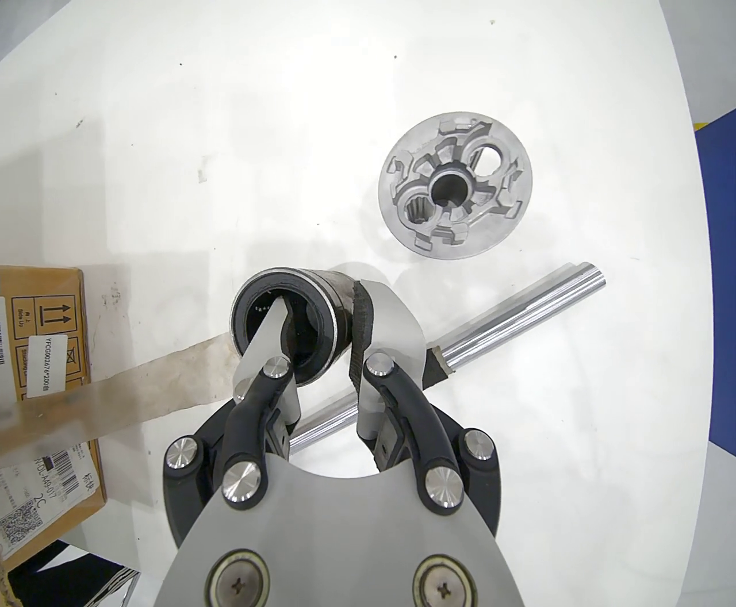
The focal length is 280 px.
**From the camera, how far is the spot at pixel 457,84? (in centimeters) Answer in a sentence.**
The z-distance from the camera to the spot at pixel 457,84 is 14.9 centimeters.

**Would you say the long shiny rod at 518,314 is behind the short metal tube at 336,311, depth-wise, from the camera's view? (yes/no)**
yes

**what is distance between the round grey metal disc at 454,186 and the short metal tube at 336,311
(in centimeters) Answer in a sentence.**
Measured point to point, the round grey metal disc at 454,186 and the short metal tube at 336,311 are 6.4 centimeters apart.

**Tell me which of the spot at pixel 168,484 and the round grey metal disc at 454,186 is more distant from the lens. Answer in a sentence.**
Between the round grey metal disc at 454,186 and the spot at pixel 168,484, the one that lies farther from the camera is the round grey metal disc at 454,186.

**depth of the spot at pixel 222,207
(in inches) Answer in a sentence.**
The range from the camera to the spot at pixel 222,207 is 7.6 inches.

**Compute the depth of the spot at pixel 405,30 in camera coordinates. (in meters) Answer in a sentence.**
The range from the camera to the spot at pixel 405,30 is 0.154 meters.

